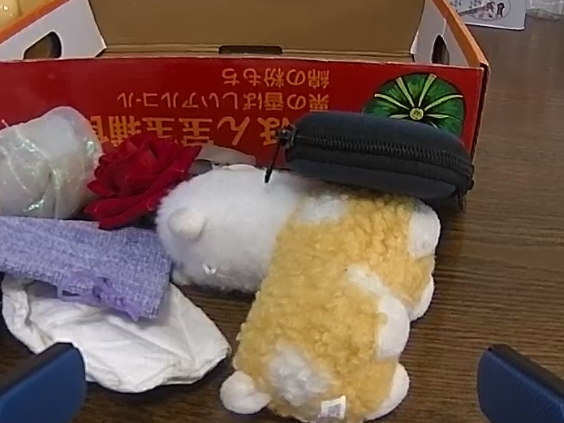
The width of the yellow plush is 52 mm.
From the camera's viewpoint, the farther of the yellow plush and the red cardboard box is the red cardboard box.
